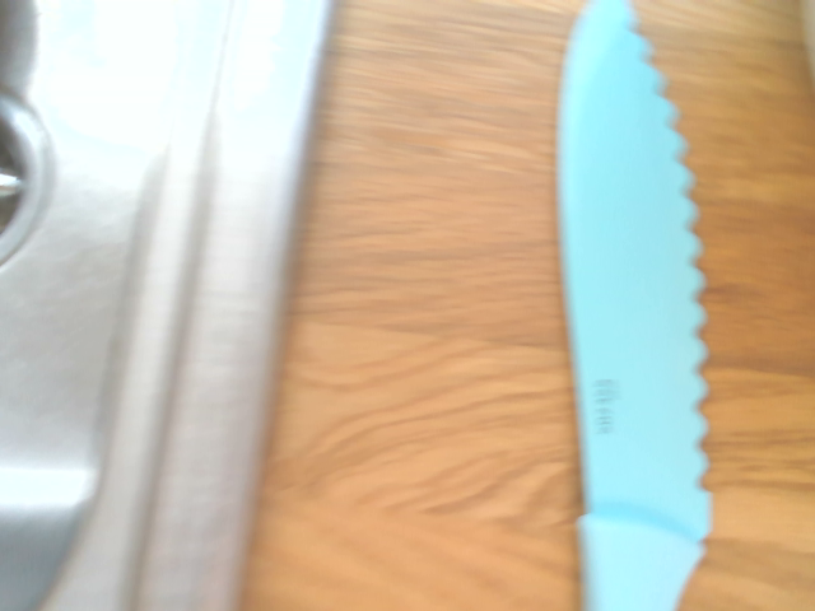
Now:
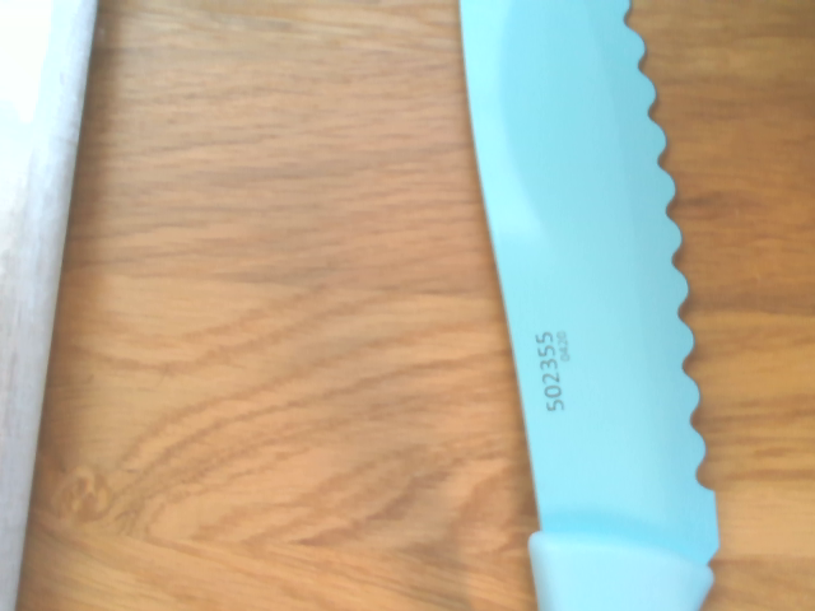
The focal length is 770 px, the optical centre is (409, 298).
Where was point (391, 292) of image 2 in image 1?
[497, 343]
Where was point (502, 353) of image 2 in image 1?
[569, 389]
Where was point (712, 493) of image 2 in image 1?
[709, 494]
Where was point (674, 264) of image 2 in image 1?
[696, 335]
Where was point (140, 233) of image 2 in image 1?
[327, 293]
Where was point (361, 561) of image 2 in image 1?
[467, 524]
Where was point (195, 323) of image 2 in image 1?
[362, 358]
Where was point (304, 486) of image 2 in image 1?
[432, 472]
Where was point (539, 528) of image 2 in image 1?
[589, 511]
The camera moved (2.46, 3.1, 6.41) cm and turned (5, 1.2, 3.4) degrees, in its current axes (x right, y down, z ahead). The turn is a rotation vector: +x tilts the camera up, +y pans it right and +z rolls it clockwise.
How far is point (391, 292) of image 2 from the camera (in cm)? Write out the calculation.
In image 1: (497, 343)
Lens distortion: small
With the camera's turn undone = (497, 343) rotated by (-5, -1.2, -3.4) degrees = (486, 406)
Disparity in y = 406 - 292 = 114 px
Pixels from centre = 406 - 298 = 108 px
Depth = (focal length * move down - pixels from centre * move ahead) / disparity = (770 * 3.1 - 108 * 6.41) / 114 = (2387 - 692.28) / 114 = 1694.72 / 114 = 14.9 cm
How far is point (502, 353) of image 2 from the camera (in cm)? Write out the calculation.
In image 1: (569, 389)
Lens distortion: small
With the camera's turn undone = (569, 389) rotated by (-5, -1.2, -3.4) degrees = (561, 448)
Disparity in y = 448 - 353 = 95 px
Pixels from centre = 448 - 298 = 150 px
Depth = (focal length * move down - pixels from centre * move ahead) / disparity = (770 * 3.1 - 150 * 6.41) / 95 = (2387 - 961.5) / 95 = 1425.5 / 95 = 15.0 cm
